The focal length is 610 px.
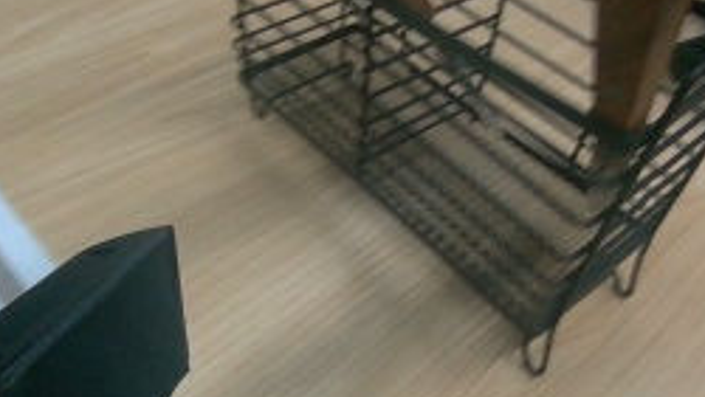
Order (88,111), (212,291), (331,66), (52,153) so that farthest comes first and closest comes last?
1. (331,66)
2. (88,111)
3. (52,153)
4. (212,291)

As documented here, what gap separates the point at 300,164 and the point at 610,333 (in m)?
0.172

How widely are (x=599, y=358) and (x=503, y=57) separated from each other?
22.0cm

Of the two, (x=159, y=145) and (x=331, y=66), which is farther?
(x=331, y=66)

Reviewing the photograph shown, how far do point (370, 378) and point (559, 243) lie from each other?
115 millimetres

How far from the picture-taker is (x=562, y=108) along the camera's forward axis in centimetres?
15.9

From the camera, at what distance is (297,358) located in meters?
0.247

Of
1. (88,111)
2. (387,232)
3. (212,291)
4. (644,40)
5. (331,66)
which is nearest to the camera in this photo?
(644,40)

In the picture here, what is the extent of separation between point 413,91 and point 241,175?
0.374 ft

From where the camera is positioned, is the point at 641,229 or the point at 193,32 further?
the point at 193,32

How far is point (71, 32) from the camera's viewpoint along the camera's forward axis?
39.3 centimetres

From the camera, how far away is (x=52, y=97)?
1.157 feet

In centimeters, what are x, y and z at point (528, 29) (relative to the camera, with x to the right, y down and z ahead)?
(12.2, -11.6, 41.9)

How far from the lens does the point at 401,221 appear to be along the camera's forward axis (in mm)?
297

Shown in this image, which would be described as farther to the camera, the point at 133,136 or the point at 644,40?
the point at 133,136

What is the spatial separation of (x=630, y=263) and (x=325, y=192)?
152 mm

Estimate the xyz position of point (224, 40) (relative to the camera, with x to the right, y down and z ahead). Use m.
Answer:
(-0.078, -0.097, 0.392)

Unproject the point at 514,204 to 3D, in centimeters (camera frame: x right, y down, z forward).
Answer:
(8.3, 0.3, 30.5)

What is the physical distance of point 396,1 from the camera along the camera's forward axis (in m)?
0.191

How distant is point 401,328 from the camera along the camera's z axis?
0.257 meters

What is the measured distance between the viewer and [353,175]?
315 mm

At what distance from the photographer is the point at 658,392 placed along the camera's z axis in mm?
237

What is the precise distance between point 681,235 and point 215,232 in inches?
8.97
